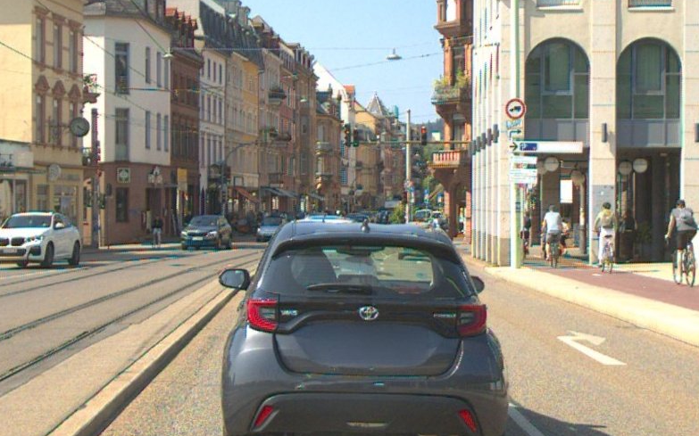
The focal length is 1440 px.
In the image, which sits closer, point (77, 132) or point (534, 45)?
point (534, 45)

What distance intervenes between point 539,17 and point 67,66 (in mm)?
33260

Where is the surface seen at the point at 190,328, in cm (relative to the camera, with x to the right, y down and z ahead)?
(-203, 135, 1845)

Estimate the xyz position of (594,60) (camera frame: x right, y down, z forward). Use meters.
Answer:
(7.66, -4.70, 44.94)

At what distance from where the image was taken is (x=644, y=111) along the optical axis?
45.3m

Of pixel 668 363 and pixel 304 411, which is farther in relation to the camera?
pixel 668 363

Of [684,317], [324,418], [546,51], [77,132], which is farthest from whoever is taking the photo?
[77,132]

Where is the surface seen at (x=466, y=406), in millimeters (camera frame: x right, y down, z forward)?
(673, 1033, 8315)

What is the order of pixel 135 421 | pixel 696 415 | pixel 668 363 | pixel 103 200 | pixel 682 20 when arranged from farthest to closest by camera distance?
pixel 103 200 > pixel 682 20 > pixel 668 363 > pixel 696 415 > pixel 135 421

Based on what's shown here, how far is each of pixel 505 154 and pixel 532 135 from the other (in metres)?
1.11

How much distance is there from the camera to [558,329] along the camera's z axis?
20.5 m

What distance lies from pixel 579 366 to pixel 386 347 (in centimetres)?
746

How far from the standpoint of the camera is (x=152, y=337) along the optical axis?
56.5 feet

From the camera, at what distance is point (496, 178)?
157 feet

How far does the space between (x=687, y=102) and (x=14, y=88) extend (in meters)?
33.8

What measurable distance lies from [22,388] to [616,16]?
3529cm

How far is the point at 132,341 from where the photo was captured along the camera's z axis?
16.6m

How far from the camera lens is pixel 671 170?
164 feet

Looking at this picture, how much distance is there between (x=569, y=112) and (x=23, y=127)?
30474 millimetres

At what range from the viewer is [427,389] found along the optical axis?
27.1 feet

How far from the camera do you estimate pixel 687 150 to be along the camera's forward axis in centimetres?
4492

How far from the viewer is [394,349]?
8328 millimetres

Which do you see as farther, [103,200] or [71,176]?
[103,200]
